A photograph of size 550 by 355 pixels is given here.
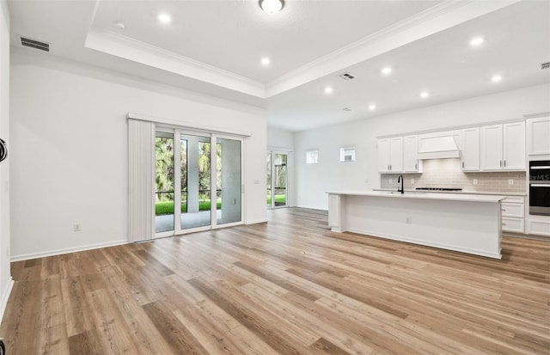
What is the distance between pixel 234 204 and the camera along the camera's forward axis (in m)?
6.45

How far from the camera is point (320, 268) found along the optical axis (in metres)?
3.39

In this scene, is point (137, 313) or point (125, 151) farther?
point (125, 151)

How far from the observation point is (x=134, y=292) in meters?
2.71

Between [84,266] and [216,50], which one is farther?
[216,50]

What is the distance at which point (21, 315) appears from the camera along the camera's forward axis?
2.27m

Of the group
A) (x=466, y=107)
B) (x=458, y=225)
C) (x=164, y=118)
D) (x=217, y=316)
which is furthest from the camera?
(x=466, y=107)

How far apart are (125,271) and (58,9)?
3.28 meters

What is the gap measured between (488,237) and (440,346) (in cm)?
290

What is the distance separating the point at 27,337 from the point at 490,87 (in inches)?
321

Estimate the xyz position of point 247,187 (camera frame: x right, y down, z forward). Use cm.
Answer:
(-70, 27, 662)

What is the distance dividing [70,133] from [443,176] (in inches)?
323

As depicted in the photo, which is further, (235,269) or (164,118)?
(164,118)

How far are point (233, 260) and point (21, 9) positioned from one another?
4.02 meters

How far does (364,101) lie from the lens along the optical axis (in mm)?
6578

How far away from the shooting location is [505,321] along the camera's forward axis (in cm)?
216

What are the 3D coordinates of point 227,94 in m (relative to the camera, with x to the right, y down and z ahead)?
(-1.10, -1.90, 5.89)

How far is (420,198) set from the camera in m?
4.56

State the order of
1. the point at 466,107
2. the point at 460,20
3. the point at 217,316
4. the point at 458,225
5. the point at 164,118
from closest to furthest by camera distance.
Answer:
the point at 217,316 → the point at 460,20 → the point at 458,225 → the point at 164,118 → the point at 466,107

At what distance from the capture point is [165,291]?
8.95ft

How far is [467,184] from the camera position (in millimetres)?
6367

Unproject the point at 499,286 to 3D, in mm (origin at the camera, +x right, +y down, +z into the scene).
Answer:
(2477, 1203, 2812)

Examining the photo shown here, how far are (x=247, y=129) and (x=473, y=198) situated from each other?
4.90 m
